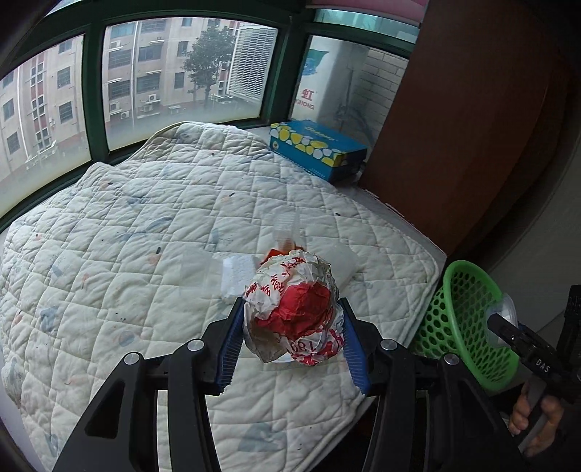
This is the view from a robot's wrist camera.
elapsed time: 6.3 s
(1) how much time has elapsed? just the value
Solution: 6.3 s
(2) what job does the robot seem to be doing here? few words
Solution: picking up items, likely into a basket
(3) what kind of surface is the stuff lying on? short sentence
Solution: It's lying on a white quilted cloth cover.
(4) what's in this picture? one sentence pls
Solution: A black gripper holds a crumpled red and white item over a white quilted surface, with a second gripper at a green basket on the right and windows behind.
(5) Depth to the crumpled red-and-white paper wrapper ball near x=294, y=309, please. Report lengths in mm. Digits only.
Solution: 91
